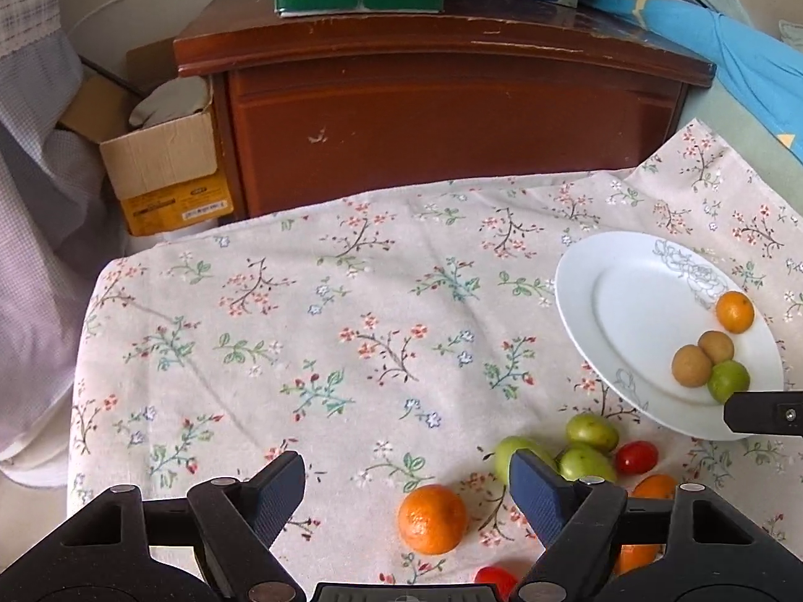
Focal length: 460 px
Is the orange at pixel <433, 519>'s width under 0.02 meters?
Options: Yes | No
No
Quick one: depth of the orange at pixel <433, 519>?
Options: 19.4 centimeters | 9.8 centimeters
19.4 centimeters
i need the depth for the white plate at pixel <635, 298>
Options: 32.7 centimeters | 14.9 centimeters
32.7 centimeters
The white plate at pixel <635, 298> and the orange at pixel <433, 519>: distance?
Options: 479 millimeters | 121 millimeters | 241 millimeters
241 millimeters
